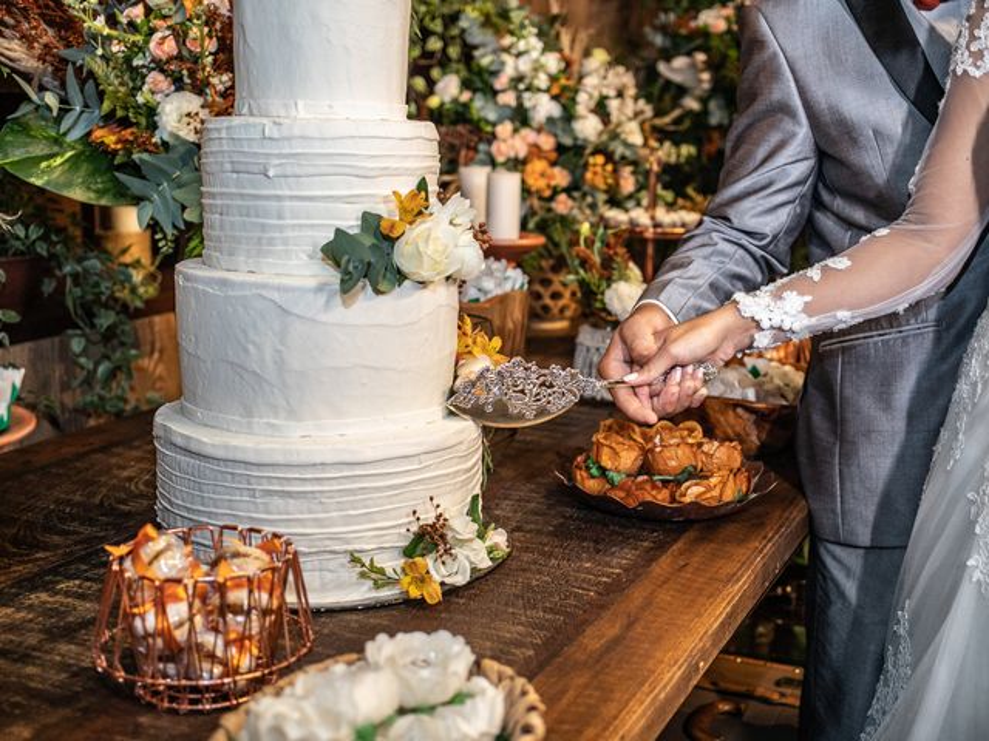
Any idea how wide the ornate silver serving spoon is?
approx. 0.2 feet
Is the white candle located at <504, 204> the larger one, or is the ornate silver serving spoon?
the ornate silver serving spoon
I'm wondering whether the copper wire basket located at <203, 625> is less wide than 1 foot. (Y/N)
Y
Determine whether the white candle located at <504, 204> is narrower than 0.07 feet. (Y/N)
N
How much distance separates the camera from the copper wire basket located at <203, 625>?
approx. 4.8 feet
